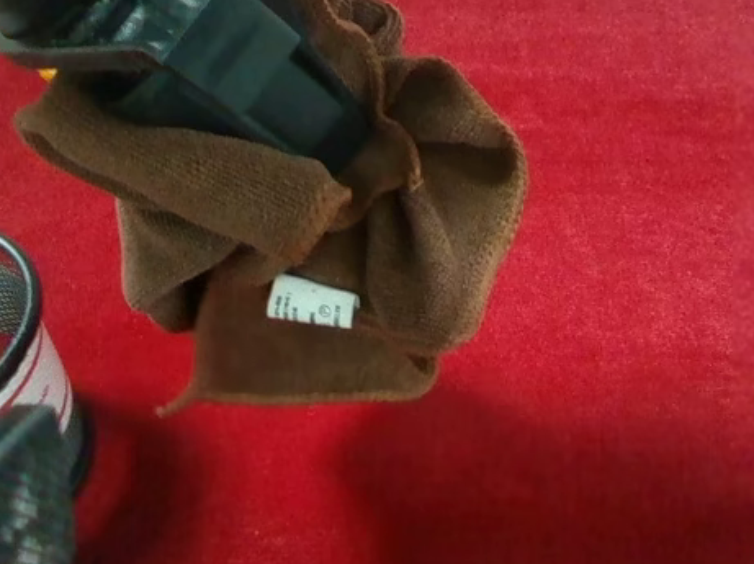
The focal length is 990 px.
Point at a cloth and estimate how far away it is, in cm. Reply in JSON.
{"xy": [219, 213], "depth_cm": 23.3}
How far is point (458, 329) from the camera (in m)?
0.26
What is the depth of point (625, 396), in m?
0.44
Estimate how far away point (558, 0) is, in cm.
63.9
